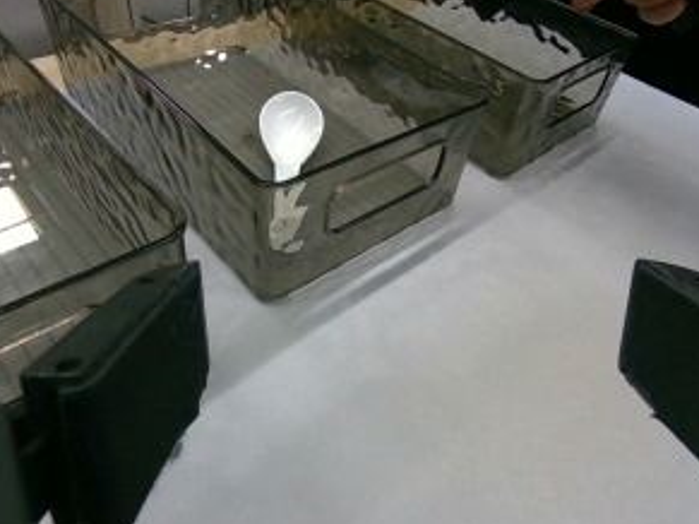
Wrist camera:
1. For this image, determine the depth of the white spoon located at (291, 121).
34.7 centimeters.
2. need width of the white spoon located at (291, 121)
About 4.1 centimeters.
